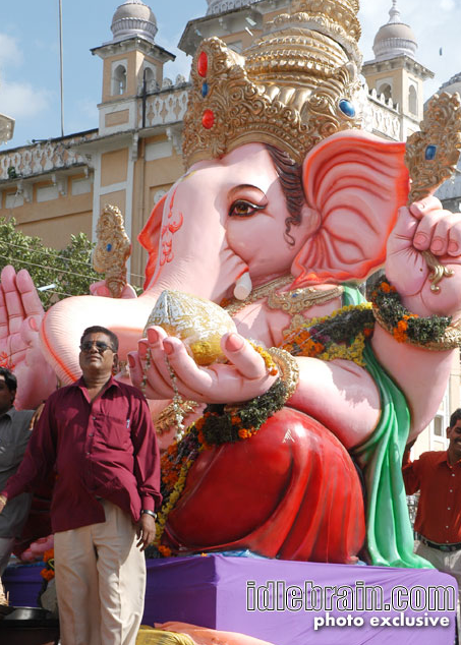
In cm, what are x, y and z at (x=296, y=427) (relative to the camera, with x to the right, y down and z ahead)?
(28, 45, 458)

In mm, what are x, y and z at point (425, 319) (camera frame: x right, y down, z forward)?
(863, -11, 4751)

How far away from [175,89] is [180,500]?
57.2ft

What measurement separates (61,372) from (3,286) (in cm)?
135

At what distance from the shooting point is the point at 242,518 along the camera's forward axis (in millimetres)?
4599

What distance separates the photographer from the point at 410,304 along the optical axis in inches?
192

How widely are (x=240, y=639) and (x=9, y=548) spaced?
50.0 inches

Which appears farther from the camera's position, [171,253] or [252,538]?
[171,253]

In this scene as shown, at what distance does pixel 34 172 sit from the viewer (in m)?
23.6

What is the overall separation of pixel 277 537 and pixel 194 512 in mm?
372

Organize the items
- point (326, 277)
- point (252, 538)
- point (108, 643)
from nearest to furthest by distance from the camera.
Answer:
1. point (108, 643)
2. point (252, 538)
3. point (326, 277)

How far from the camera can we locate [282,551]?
4635 mm

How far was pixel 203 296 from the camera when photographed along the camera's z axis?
5.41m

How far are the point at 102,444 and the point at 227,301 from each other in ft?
5.83

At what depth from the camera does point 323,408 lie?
4.77 meters

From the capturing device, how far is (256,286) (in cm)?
567

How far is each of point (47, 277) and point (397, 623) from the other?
11.3 meters

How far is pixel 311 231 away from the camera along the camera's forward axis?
5.71 m

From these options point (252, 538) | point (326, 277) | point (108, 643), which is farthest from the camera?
point (326, 277)

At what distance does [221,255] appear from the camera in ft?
18.1

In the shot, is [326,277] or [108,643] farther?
[326,277]

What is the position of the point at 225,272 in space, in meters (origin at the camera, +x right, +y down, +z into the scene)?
(-0.03, -0.26, 5.52)

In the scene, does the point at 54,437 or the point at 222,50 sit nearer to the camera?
the point at 54,437
